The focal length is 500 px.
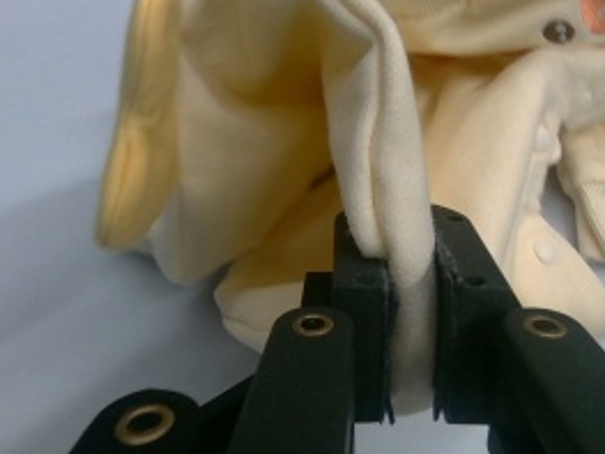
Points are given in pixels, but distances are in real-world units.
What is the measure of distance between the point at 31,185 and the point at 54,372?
6.7cm

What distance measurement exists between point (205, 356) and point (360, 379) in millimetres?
88

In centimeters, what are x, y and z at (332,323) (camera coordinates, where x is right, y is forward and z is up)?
(0.4, 7.2, -1.4)

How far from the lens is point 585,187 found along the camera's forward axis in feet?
0.683

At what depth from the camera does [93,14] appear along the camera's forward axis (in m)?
0.235

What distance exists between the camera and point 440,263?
0.083 m

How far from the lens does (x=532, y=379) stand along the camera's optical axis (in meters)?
0.059

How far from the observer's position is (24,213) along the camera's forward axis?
172 millimetres

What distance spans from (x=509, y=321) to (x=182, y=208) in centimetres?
7.8

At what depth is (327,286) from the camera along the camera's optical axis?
8.7 cm

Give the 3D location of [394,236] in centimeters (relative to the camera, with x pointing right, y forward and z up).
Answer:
(1.6, 8.4, -0.2)

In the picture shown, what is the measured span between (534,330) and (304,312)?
0.108ft

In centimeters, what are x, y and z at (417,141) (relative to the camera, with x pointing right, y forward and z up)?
(2.0, 8.3, 1.4)

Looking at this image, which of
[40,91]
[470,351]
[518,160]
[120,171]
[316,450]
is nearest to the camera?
[316,450]

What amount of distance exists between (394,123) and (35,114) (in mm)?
165

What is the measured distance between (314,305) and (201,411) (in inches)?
1.05

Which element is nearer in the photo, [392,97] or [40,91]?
[392,97]

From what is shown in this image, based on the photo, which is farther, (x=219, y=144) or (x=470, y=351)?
(x=219, y=144)

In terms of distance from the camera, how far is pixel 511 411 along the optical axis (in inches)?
2.66

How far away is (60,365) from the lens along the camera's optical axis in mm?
149

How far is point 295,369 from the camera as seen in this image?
63 millimetres

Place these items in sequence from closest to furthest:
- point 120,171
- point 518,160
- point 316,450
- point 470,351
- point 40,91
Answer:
point 316,450, point 470,351, point 120,171, point 518,160, point 40,91

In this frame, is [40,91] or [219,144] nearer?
[219,144]
